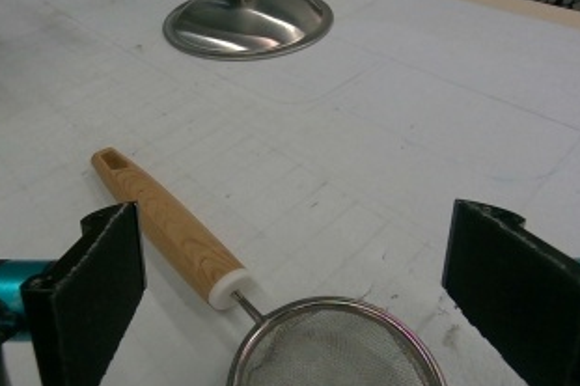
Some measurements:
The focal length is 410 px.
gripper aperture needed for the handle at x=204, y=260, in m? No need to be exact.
~0.02 m

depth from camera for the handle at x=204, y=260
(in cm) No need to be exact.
~16 cm

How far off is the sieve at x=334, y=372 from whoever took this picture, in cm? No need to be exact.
~15 cm

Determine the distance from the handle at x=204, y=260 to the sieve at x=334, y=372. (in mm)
~63 mm

